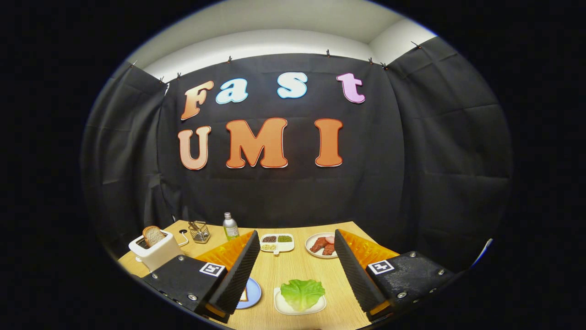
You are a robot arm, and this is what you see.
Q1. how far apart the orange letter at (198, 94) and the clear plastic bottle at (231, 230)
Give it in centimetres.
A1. Roughly 109.6 cm

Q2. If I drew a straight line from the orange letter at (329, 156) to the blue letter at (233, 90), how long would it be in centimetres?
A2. Roughly 80.1 cm

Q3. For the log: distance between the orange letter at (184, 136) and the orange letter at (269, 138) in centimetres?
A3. Roughly 67.2 cm

